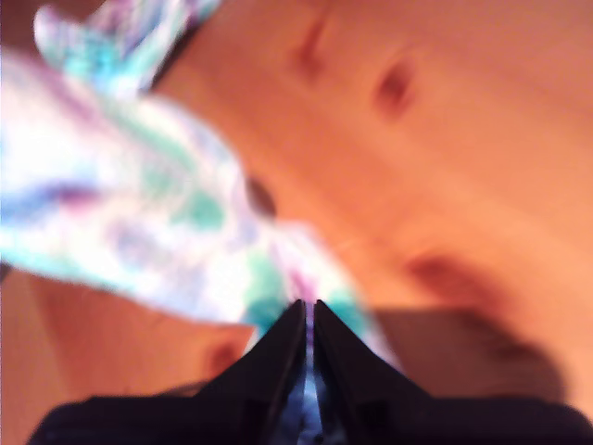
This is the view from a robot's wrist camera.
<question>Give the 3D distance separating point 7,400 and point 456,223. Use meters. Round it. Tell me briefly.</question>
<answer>approx 0.22 m</answer>
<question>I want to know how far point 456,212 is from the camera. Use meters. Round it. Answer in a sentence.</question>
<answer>It's roughly 0.17 m from the lens.</answer>
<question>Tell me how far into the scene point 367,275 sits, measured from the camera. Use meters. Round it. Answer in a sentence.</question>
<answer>Point 367,275 sits about 0.17 m away.</answer>
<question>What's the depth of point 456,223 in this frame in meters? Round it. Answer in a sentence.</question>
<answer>Point 456,223 sits about 0.16 m away.</answer>
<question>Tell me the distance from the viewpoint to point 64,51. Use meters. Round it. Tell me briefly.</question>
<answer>About 0.26 m from the camera.</answer>
